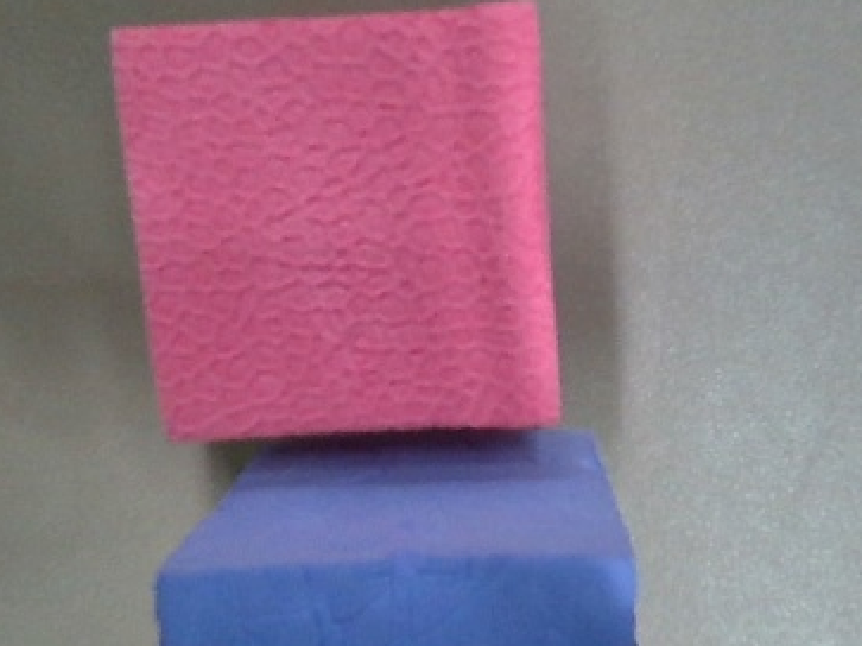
How broad is the pink cube?
=> 0.059 metres
Let me know the depth of the purple block.
=> 0.114 metres
For this image, determine the depth of the pink cube.
=> 0.130 metres
Between the purple block located at (x=397, y=613) and the pink cube located at (x=340, y=191), how far is it?
=> 0.057 metres
